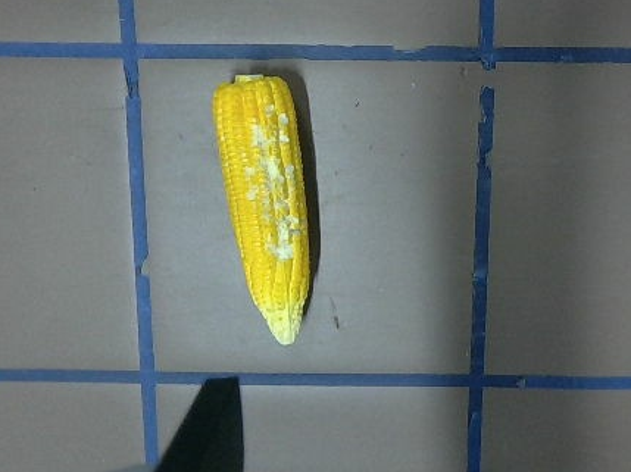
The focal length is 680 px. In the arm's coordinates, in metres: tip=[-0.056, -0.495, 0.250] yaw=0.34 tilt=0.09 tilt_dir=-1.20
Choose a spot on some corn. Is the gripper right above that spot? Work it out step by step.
Corn: pixel (255, 111)
Where the gripper would land: (410, 157)
Offset right in the picture ≈ -0.086 m
Offset up in the picture ≈ 0.033 m
Picture right, in the arm's axes = (cos(yaw), sin(yaw)) = (cos(0.34), sin(0.34)) = (0.943, 0.333)
Picture up, in the arm's axes = (-sin(yaw), cos(yaw)) = (-0.333, 0.943)
Move = offset right * picture right + offset up * picture up = -0.086 * (0.943, 0.333) + 0.033 * (-0.333, 0.943) = (-0.092, 0.002) m
Target = tip + move = (-0.056, -0.495) + (-0.092, 0.002) = (-0.148, -0.493) m
Length of the move = sqrt((-0.092)^2 + 0.002^2) = 0.092 m
Lined up (within 0.02 m)? 0.092 >= 0.02, so no
